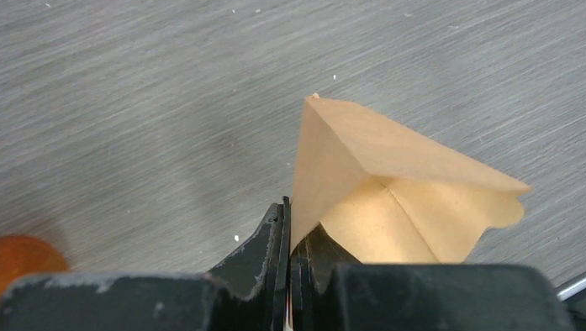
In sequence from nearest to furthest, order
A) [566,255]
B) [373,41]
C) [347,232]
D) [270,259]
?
1. [270,259]
2. [347,232]
3. [373,41]
4. [566,255]

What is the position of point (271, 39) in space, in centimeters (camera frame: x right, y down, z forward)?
(-1.9, -11.5, 33.3)

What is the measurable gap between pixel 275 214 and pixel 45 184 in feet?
0.90

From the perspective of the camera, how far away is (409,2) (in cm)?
35.0

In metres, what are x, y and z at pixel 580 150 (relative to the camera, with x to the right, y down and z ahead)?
(0.306, -0.016, 0.377)

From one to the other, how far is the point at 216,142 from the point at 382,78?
0.17 metres

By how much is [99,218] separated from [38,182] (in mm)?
58

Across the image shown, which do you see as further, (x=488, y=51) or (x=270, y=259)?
(x=488, y=51)

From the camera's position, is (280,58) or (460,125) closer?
(280,58)

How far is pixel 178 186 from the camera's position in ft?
1.06

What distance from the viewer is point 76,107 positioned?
31.2 centimetres

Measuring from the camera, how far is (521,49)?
366mm

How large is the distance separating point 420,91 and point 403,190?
0.21 m

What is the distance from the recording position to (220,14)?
0.33m

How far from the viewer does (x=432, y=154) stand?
0.523ft

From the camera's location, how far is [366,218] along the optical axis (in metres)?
0.16

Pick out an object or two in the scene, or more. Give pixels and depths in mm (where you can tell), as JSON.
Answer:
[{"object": "brown paper coffee filter", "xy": [396, 169]}, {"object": "dripper", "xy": [6, 257], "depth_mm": 269}]

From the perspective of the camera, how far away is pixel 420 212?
6.66 inches
